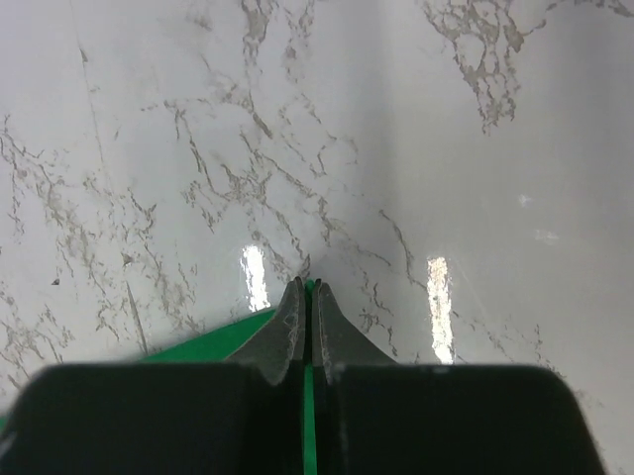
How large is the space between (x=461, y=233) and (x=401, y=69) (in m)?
0.062

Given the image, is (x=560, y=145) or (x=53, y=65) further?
(x=53, y=65)

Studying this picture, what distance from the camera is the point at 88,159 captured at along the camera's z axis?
6.21 inches

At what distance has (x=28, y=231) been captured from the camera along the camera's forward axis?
0.167m

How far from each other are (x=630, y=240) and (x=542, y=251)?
29mm

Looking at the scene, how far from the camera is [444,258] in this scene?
5.69 inches

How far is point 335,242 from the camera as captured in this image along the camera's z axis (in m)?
0.149

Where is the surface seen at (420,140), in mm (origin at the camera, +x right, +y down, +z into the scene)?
(38, -35, 139)

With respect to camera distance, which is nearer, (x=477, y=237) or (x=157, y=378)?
(x=157, y=378)

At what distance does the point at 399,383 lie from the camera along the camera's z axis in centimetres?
3.3

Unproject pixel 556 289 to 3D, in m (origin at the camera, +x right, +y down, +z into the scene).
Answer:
(0.088, 0.019, 0.141)

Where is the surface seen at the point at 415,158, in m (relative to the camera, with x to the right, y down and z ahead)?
(0.036, -0.029, 0.140)

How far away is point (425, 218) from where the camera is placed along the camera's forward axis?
14.3cm

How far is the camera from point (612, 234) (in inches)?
5.32

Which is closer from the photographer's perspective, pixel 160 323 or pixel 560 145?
pixel 560 145

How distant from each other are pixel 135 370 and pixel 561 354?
0.520ft

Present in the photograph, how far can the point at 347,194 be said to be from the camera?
0.478 feet

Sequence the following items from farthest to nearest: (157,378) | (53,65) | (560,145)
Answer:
(53,65) > (560,145) > (157,378)

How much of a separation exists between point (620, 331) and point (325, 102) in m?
0.137

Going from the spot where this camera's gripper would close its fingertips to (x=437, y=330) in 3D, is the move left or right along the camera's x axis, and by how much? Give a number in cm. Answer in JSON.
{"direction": "right", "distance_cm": 4.9}

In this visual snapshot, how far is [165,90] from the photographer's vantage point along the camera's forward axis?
14.9 cm

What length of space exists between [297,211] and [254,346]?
0.072 metres

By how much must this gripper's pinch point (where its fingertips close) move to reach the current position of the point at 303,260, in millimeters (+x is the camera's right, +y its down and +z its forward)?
(-3, -12, 3)

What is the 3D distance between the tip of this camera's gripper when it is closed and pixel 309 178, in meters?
0.043

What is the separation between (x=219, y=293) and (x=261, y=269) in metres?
0.021

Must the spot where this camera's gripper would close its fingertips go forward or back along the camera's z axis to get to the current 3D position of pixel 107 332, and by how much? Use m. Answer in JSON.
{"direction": "forward", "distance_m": 0.021}

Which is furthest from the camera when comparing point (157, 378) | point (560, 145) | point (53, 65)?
point (53, 65)
